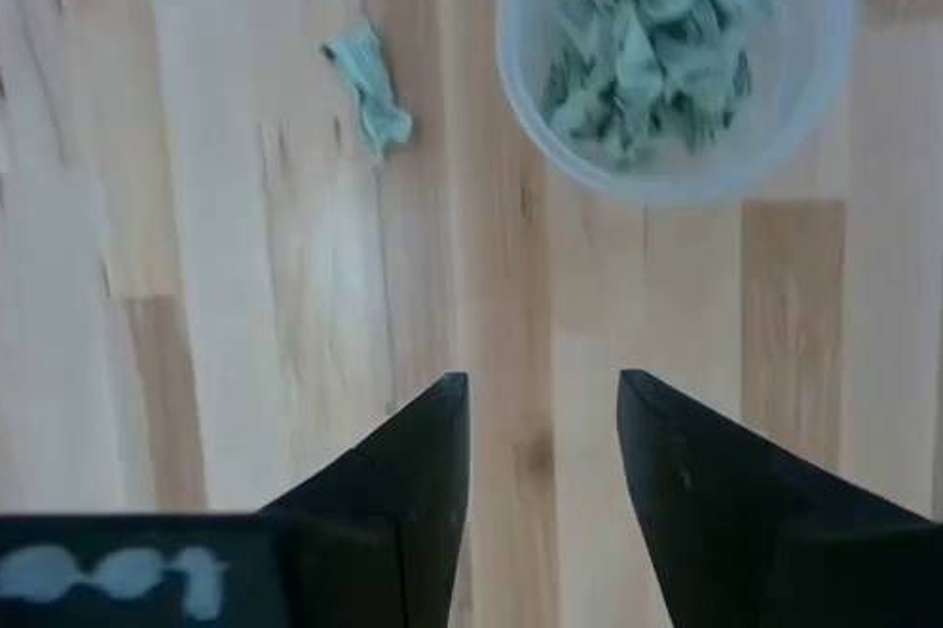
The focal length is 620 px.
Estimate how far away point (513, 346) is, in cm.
29.0
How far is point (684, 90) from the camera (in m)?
0.21
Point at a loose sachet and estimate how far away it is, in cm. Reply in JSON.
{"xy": [369, 82], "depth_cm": 26.9}
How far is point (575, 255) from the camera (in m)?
0.28
